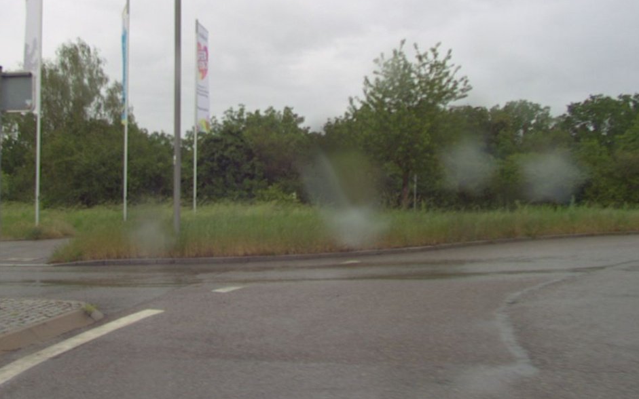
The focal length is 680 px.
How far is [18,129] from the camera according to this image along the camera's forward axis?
44.5 metres

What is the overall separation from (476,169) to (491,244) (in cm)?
4157

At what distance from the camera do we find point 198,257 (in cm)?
1364

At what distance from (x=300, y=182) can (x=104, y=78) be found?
55.0 feet

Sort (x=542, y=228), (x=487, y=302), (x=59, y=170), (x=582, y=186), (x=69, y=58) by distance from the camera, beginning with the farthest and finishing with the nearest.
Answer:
(x=582, y=186) > (x=69, y=58) > (x=59, y=170) > (x=542, y=228) > (x=487, y=302)

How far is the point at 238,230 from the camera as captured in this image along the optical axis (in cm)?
1451

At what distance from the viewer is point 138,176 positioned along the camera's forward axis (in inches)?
1493

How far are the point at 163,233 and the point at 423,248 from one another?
5.78m

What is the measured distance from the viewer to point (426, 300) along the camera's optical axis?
8.69m

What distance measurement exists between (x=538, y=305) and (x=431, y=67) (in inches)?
785

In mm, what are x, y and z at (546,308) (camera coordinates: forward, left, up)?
(7935, -2454, -1166)

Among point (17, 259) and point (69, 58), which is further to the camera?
point (69, 58)

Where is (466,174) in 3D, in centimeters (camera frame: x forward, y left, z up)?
(5724, -1160, 200)

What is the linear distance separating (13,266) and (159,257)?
118 inches

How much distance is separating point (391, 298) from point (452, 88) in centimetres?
2099

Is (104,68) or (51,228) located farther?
(104,68)

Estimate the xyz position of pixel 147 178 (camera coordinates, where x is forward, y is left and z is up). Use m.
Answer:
(38.07, 9.95, 1.18)

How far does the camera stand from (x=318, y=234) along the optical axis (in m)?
14.6

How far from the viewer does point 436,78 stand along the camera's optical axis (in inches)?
1069

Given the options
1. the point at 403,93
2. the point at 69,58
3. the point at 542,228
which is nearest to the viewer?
the point at 542,228

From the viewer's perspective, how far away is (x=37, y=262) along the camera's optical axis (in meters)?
13.7

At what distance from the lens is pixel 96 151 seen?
38758 millimetres

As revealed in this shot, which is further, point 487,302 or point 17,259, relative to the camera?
point 17,259
